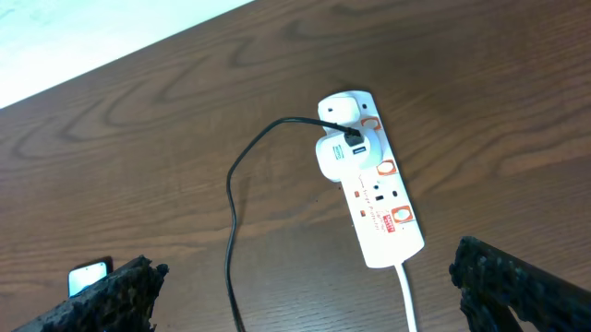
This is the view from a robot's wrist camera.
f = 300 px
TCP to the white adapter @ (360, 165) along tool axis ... 9 inches
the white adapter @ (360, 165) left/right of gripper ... right
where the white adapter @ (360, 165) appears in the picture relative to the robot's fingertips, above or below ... above
